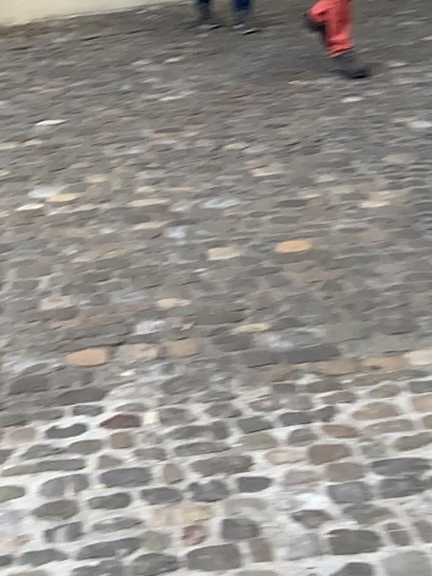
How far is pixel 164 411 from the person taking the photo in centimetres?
305

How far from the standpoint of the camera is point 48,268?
3.96 m

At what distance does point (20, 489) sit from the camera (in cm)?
274

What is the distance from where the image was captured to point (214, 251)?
13.2 ft

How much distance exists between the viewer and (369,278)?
375 cm

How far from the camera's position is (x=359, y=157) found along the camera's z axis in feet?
15.9

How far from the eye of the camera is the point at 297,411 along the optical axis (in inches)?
119
